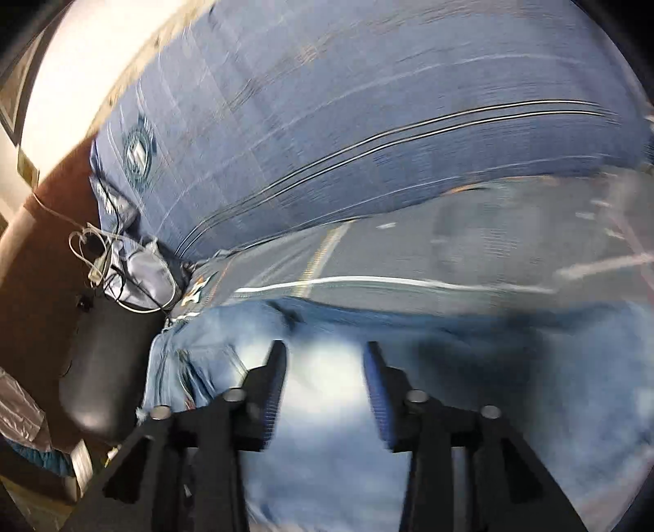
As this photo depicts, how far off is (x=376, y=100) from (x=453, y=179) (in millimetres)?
139

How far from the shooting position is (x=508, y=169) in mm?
242

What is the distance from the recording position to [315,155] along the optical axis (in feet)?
0.938

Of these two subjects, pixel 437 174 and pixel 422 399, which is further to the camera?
pixel 437 174

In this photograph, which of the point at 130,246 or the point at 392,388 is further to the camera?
the point at 130,246

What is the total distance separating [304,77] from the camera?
22.1cm

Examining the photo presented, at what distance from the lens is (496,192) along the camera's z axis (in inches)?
9.47

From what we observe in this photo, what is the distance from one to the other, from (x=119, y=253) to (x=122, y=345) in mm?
201

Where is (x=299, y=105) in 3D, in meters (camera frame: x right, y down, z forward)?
(-0.030, -0.207, 0.245)

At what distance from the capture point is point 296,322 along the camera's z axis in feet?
0.801

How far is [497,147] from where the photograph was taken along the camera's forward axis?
8.97 inches

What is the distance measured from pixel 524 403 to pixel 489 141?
0.945 feet

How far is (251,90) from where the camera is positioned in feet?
0.766

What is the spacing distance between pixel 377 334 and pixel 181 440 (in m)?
0.173

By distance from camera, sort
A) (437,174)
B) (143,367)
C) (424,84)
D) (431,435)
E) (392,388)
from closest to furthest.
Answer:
(431,435)
(392,388)
(424,84)
(437,174)
(143,367)

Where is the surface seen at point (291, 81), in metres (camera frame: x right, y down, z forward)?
(-0.040, -0.234, 0.225)

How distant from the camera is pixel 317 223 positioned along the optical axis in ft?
1.243
